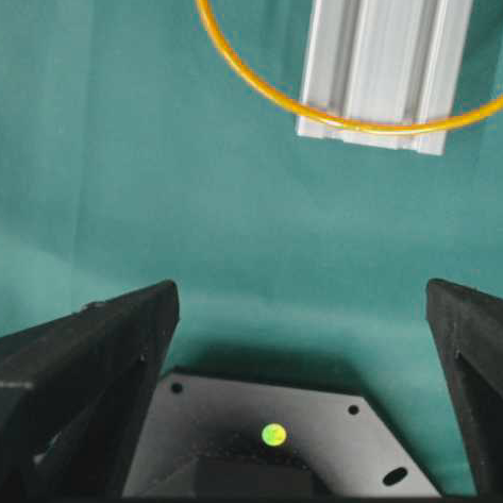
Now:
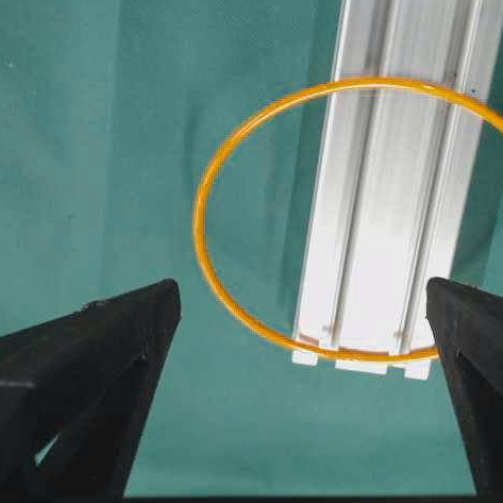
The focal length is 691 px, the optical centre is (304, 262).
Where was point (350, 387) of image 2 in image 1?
[355, 186]
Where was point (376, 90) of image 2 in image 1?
out of view
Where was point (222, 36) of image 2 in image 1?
out of view
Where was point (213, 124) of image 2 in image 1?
out of view
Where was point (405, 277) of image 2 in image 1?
[419, 28]
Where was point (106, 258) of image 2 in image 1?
[93, 30]
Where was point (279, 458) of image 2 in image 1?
[279, 271]
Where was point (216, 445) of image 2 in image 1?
[212, 255]
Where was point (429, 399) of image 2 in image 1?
[438, 199]
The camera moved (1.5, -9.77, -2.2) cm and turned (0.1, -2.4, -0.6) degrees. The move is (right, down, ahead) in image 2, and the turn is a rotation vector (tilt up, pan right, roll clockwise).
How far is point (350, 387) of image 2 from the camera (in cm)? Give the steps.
In image 1: (355, 186)
Lens distortion: small
Without the rotation = (355, 186) rotated by (-0.1, 2.4, 0.6) degrees = (385, 188)
Shift in y = 188 − 387 = -199 px
Pixels from centre = 188 − 262 = -74 px
Depth = (focal length × move down − pixels from centre × move ahead) ÷ shift = (691 × (-9.77) − (-74) × (-2.2)) ÷ (-199) = (-6751.07 − 162.8) ÷ (-199) = -6913.87 ÷ (-199) = 34.7 cm
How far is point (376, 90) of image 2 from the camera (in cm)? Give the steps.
In image 1: out of view, so can't triangulate
Estimated depth ≈ 26.3 cm
